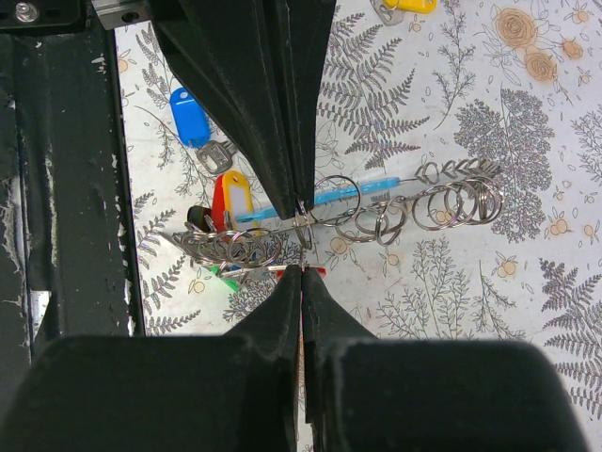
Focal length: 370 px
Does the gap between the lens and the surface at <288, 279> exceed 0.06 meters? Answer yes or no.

yes

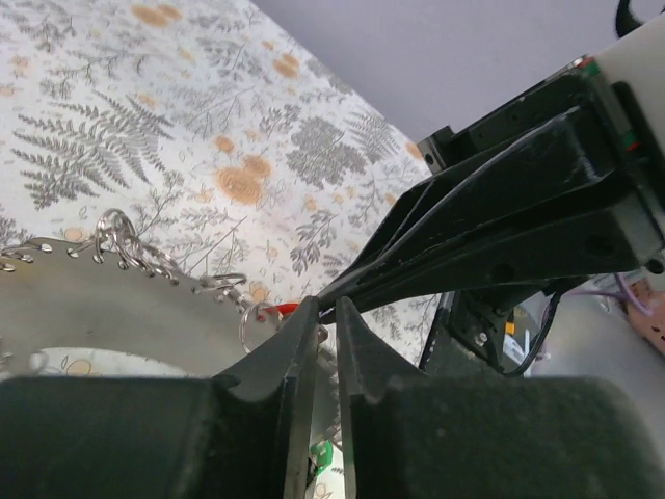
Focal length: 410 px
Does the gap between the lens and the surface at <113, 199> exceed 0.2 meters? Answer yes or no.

yes

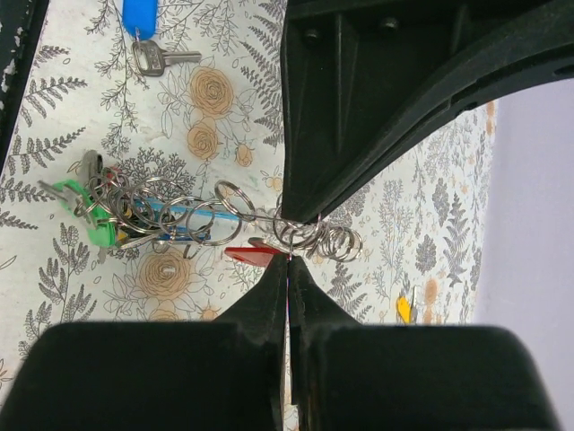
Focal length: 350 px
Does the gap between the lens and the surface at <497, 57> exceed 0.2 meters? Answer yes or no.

no

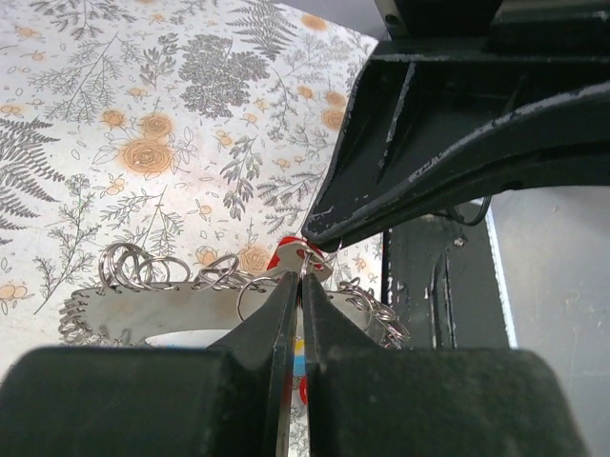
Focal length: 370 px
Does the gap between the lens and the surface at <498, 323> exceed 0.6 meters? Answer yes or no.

no

